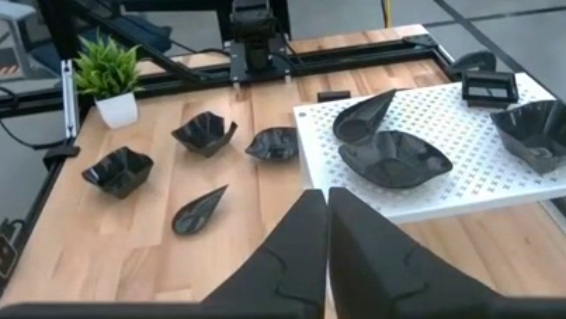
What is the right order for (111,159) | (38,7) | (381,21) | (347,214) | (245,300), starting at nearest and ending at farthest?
(245,300) → (347,214) → (111,159) → (38,7) → (381,21)

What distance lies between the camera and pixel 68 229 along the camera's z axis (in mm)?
657

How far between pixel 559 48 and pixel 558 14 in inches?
20.98

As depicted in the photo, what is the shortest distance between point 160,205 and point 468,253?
424mm

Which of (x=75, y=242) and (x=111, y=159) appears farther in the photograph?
(x=111, y=159)

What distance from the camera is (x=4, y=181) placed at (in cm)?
211.2

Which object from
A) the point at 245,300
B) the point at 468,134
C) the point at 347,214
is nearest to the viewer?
the point at 245,300

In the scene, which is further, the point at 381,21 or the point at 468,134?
the point at 381,21

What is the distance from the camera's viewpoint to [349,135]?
0.521 meters

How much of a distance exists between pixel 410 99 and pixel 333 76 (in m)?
0.357

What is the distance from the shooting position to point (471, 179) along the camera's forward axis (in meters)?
0.461

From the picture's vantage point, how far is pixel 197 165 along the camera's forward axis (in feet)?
2.442

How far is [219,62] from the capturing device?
3.335ft

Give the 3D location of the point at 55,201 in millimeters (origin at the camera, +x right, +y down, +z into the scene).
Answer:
(-351, 64, 706)

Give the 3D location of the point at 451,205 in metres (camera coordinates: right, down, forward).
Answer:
(0.160, 0.043, 0.435)

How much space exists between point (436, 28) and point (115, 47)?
2.651 metres

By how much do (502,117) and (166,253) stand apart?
17.24 inches

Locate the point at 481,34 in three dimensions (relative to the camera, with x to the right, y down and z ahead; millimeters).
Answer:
(1264, -798, 2852)

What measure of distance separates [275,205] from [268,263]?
0.588 m

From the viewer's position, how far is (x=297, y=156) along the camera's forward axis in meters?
0.733

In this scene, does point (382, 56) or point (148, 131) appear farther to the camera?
point (382, 56)

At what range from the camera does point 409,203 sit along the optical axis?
442mm

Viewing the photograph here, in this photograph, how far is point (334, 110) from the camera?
0.582 metres
